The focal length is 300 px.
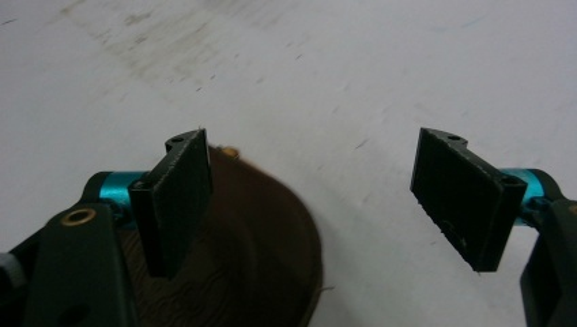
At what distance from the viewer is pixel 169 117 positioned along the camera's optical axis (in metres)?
0.185

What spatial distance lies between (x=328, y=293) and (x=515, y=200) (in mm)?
82

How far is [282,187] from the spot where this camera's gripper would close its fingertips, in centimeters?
3.9

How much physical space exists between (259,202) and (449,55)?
0.511 ft

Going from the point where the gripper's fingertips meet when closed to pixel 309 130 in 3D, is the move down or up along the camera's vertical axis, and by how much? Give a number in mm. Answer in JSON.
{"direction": "up", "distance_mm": 28}

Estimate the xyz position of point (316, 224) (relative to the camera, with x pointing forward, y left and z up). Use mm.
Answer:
(141, -14, -28)

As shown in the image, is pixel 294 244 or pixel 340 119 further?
pixel 340 119

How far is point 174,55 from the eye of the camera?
0.706ft

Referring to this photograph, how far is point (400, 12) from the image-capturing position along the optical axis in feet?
0.705

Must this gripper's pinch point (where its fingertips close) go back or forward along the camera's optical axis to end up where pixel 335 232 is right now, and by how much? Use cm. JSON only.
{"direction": "forward", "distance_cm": 2.7}

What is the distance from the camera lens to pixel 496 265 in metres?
0.078

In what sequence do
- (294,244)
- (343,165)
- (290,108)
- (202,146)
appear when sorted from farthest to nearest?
(290,108) > (343,165) > (294,244) > (202,146)

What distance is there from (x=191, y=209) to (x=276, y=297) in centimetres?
4.9

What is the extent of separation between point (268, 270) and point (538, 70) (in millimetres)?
197

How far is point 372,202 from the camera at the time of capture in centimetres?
14.5

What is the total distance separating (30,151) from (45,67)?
0.266 ft

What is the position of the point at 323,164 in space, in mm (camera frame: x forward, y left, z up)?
(159, -19, 0)

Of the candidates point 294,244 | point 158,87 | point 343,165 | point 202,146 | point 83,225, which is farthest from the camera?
point 158,87

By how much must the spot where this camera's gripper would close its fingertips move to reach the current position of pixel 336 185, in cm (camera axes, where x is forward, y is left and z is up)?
(3.9, -1.6, -0.3)

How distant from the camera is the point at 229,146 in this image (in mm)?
170

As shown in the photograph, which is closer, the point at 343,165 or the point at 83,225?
the point at 83,225

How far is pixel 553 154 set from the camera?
0.489 ft

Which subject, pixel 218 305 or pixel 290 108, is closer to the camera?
pixel 218 305

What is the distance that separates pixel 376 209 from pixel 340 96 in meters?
0.074

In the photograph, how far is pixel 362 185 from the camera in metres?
0.150

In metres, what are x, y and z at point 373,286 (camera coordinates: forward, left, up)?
(0.126, -0.037, -0.053)

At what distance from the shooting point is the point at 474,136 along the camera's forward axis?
0.519ft
